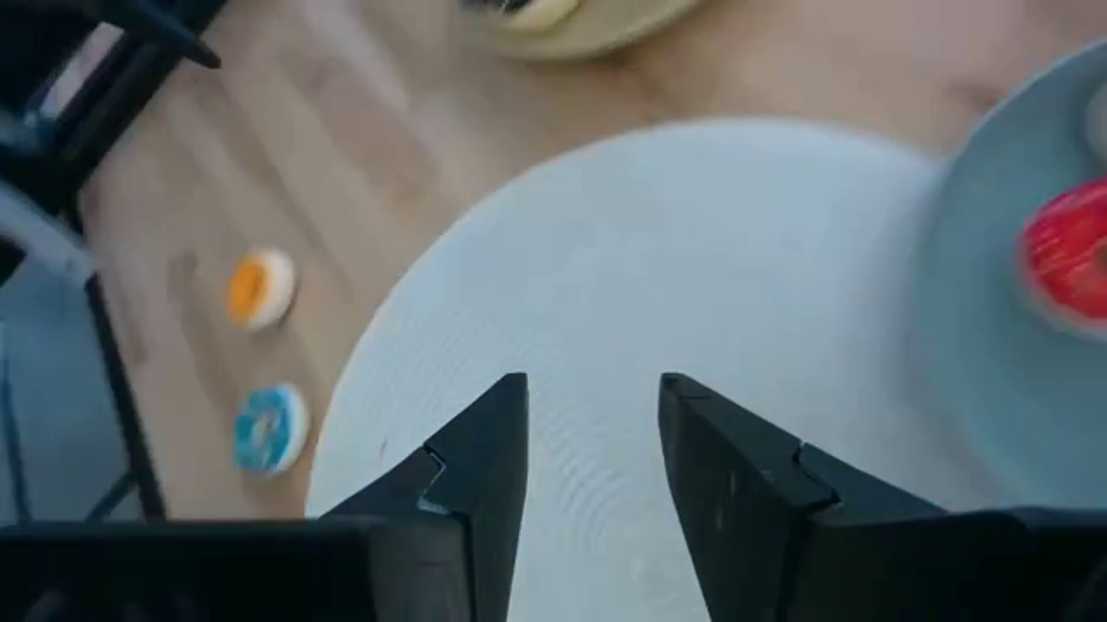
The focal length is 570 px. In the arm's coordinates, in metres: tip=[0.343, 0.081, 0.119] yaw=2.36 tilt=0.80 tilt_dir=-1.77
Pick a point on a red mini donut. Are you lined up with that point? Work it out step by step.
Red mini donut: pixel (1062, 249)
Where the gripper would land if it went straight down: (740, 438)
Gap right in the image ≈ 0.103 m
Gap up in the image ≈ 0.053 m
Image right, in the arm's axes = (cos(yaw), sin(yaw)) = (cos(2.36), sin(2.36)) = (-0.710, 0.704)
Image up, in the arm's axes = (-sin(yaw), cos(yaw)) = (-0.704, -0.710)
Move = gap right × image right + gap up × image up = 0.103 × (-0.710, 0.704) + 0.053 × (-0.704, -0.710) = (-0.110, 0.035) m
New position = tip + move = (0.343, 0.081) + (-0.110, 0.035) = (0.233, 0.116) m
Length of the move = √((-0.110)² + 0.035²) = 0.115 m
Lined up (within 0.02 m)? 0.115 ≥ 0.02, so no
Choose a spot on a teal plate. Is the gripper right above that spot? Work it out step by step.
Teal plate: pixel (1012, 374)
Where the gripper would land if it went straight down: (740, 438)
Gap right in the image ≈ 0.088 m
Gap up in the image ≈ 0.018 m
Image right, in the arm's axes = (cos(yaw), sin(yaw)) = (cos(2.36), sin(2.36)) = (-0.710, 0.704)
Image up, in the arm's axes = (-sin(yaw), cos(yaw)) = (-0.704, -0.710)
Move = gap right × image right + gap up × image up = 0.088 × (-0.710, 0.704) + 0.018 × (-0.704, -0.710) = (-0.075, 0.049) m
New position = tip + move = (0.343, 0.081) + (-0.075, 0.049) = (0.268, 0.130) m
Length of the move = √((-0.075)² + 0.049²) = 0.090 m
Lined up (within 0.02 m)? 0.090 ≥ 0.02, so no
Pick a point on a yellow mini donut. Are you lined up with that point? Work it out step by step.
Yellow mini donut: pixel (263, 279)
Where the gripper would land if it went straight down: (740, 438)
Gap right in the image ≈ -0.263 m
Gap up in the image ≈ 0.099 m
Image right, in the arm's axes = (cos(yaw), sin(yaw)) = (cos(2.36), sin(2.36)) = (-0.710, 0.704)
Image up, in the arm's axes = (-sin(yaw), cos(yaw)) = (-0.704, -0.710)
Move = gap right × image right + gap up × image up = -0.263 × (-0.710, 0.704) + 0.099 × (-0.704, -0.710) = (0.117, -0.255) m
New position = tip + move = (0.343, 0.081) + (0.117, -0.255) = (0.460, -0.174) m
Length of the move = √(0.117² + (-0.255)²) = 0.281 m
Lined up (within 0.02 m)? 0.281 ≥ 0.02, so no
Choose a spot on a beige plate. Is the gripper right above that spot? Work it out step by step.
Beige plate: pixel (613, 33)
Where the gripper would land if it went straight down: (740, 438)
Gap right in the image ≈ -0.039 m
Gap up in the image ≈ 0.192 m
Image right, in the arm's axes = (cos(yaw), sin(yaw)) = (cos(2.36), sin(2.36)) = (-0.710, 0.704)
Image up, in the arm's axes = (-sin(yaw), cos(yaw)) = (-0.704, -0.710)
Move = gap right × image right + gap up × image up = -0.039 × (-0.710, 0.704) + 0.192 × (-0.704, -0.710) = (-0.107, -0.164) m
New position = tip + move = (0.343, 0.081) + (-0.107, -0.164) = (0.236, -0.083) m
Length of the move = √((-0.107)² + (-0.164)²) = 0.196 m
Lined up (within 0.02 m)? 0.196 ≥ 0.02, so no
